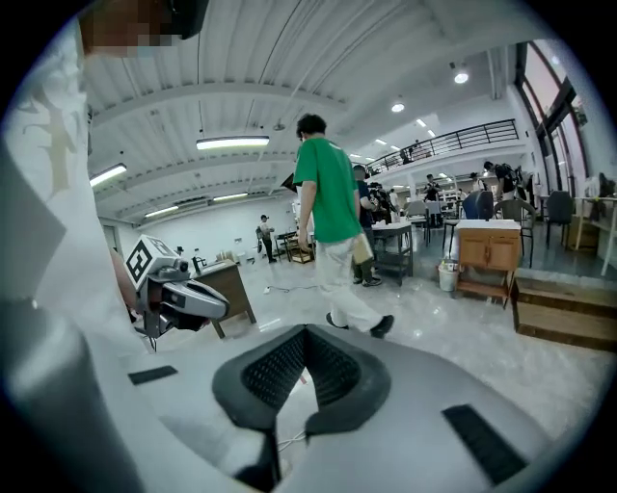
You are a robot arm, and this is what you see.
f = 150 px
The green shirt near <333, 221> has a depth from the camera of 0.862 m.
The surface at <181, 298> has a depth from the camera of 0.163 m.
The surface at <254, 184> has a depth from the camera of 4.481 m.
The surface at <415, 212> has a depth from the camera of 2.184 m.
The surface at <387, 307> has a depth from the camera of 1.368 m.
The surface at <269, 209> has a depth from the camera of 5.968 m.
